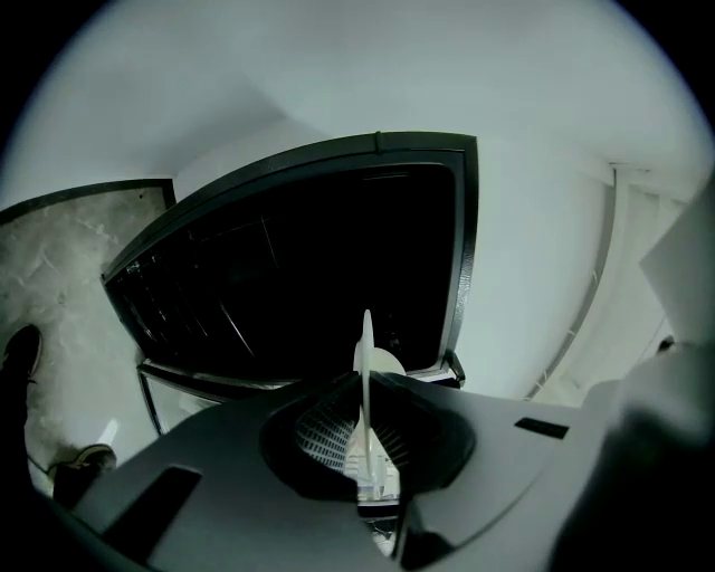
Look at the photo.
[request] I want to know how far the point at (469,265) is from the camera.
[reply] 7.9 inches.
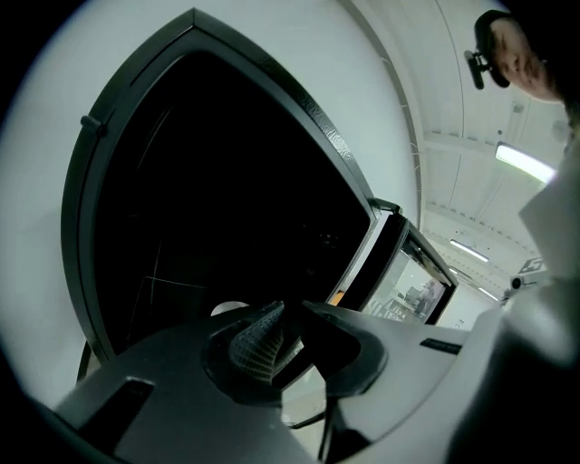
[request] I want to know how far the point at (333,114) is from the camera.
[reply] 25.6 inches.
